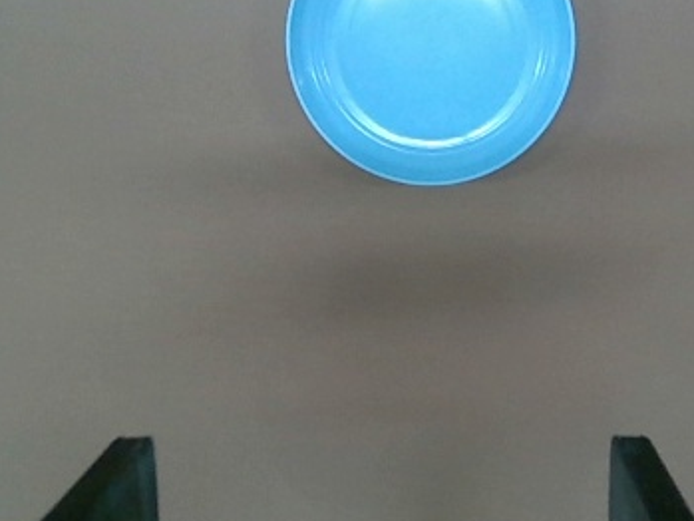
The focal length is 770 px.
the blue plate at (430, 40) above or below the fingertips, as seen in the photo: above
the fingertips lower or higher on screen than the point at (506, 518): higher
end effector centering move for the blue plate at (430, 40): right by 0.7 cm, then up by 11.3 cm
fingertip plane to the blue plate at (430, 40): 38.6 cm
